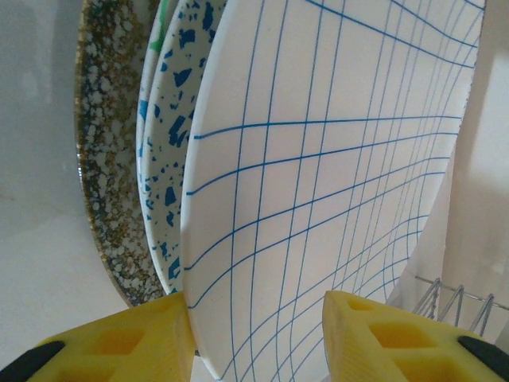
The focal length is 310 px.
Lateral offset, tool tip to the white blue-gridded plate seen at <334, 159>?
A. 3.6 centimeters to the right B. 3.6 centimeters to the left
A

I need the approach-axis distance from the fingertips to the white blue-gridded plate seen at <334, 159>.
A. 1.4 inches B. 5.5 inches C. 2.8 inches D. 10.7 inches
C

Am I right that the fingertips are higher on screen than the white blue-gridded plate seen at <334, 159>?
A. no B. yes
A

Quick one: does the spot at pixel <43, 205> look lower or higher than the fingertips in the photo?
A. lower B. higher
B

